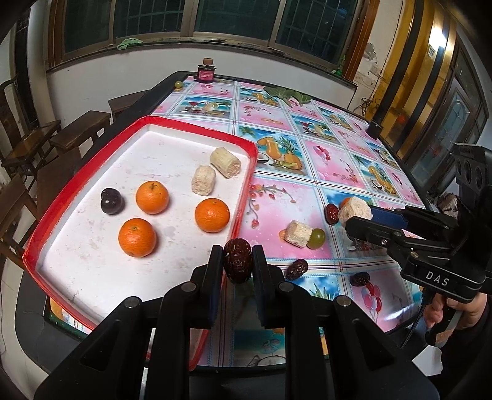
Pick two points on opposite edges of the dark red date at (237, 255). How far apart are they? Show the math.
True size ≈ 3.0 cm
Endpoints: (237, 237), (238, 284)
Size in the image = √((238 − 237)² + (284 − 237)²) = 47 px
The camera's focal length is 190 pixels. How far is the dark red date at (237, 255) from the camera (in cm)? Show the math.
Depth = focal length × true size ÷ size in the image = 190 × 3.0 ÷ 47 = 12.1 cm
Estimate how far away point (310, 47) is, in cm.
105.7
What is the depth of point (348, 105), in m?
1.29
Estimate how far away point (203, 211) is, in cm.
18.4
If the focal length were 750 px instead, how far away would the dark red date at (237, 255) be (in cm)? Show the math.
Depth = focal length × true size ÷ size in the image = 750 × 3.0 ÷ 47 = 47.9 cm
